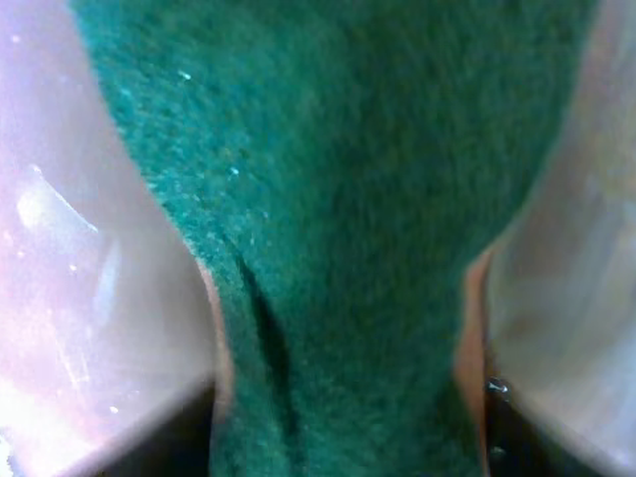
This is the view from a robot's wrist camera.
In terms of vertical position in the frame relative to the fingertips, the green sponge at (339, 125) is further up.
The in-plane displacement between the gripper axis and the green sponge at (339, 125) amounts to 0 cm to the left and 6 cm up.
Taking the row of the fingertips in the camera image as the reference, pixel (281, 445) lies below it.
